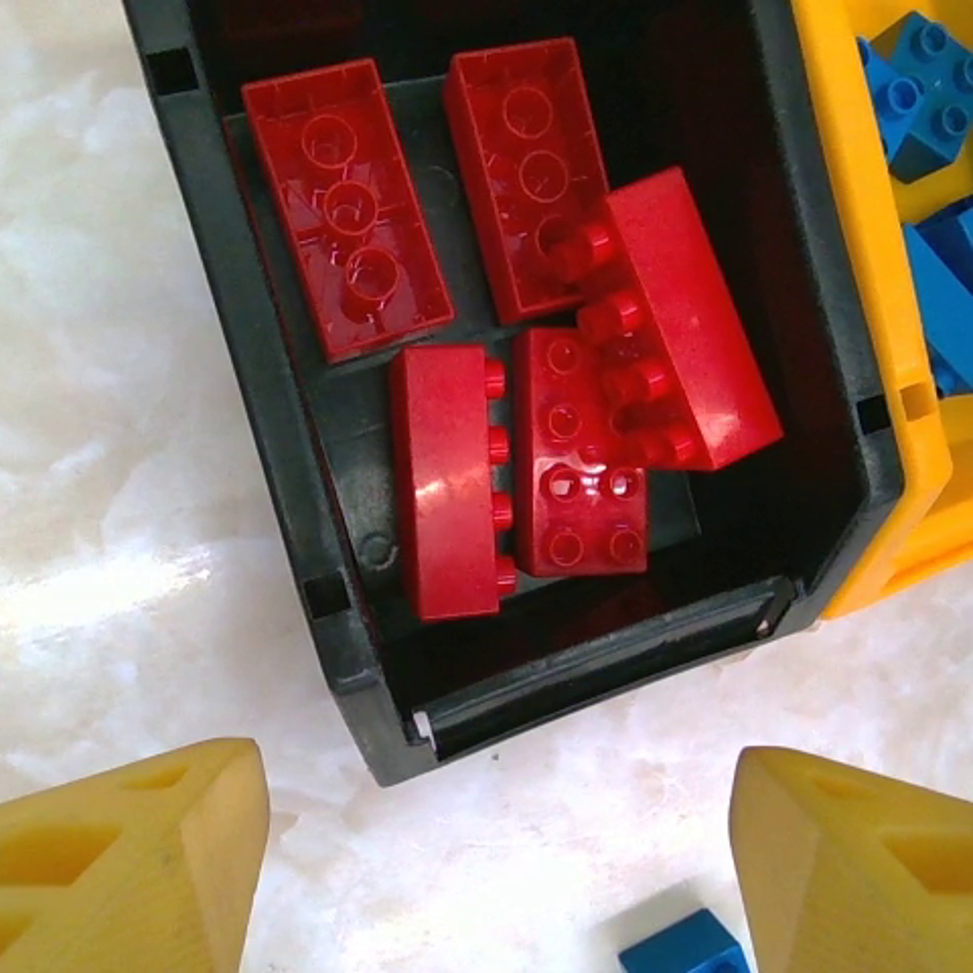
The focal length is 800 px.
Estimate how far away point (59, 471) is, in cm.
19.9
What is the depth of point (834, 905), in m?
0.068
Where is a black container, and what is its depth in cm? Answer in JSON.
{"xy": [698, 86], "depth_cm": 17.5}
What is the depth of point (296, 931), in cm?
21.5
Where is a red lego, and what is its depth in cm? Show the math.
Position in the image: (319, 122)
Edge pixels: (305, 73), (392, 343)
Size in the image = sqrt((392 - 305)^2 + (343 - 73)^2) = 284 px
Actual size ≈ 6.4 cm
Depth = focal length * actual size / size in the image = 800 * 6.4 / 284 = 18.0 cm
